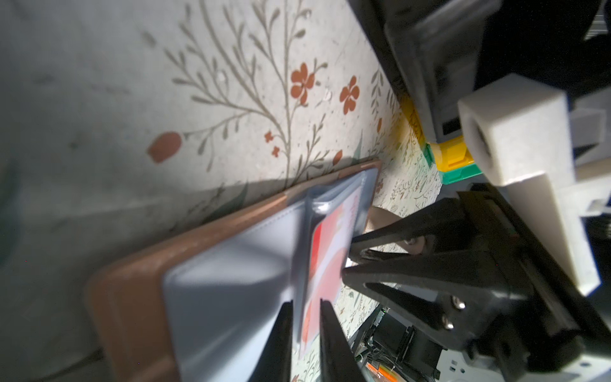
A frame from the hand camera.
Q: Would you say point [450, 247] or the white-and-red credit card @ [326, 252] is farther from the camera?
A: Point [450, 247] is farther.
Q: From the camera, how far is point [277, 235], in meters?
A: I'd estimate 0.085 m.
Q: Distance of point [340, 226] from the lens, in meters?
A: Looks like 0.121 m.
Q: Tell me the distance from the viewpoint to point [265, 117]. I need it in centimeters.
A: Around 7.2 cm.
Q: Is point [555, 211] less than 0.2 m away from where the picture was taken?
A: yep
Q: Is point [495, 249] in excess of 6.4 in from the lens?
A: nope
